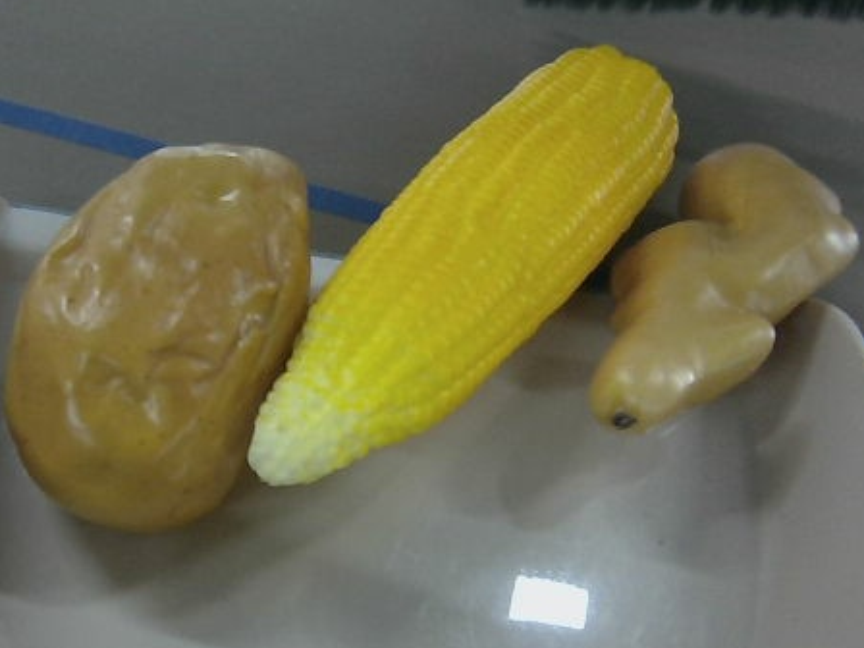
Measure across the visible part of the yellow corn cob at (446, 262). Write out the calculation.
Physical size ~ 4.5 cm
Opposite edges: (390, 206), (524, 340)
Apparent size = sqrt((524 - 390)**2 + (340 - 206)**2) = 190 px
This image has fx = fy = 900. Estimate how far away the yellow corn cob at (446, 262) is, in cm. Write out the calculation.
Depth = focal length * physical size / apparent size = 900 * 4.5 / 190 = 21.3 cm
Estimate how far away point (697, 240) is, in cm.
23.7
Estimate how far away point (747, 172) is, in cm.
26.0
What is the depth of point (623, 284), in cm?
24.0
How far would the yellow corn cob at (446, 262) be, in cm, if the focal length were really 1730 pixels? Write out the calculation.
Depth = focal length * physical size / apparent size = 1730 * 4.5 / 190 = 41.0 cm
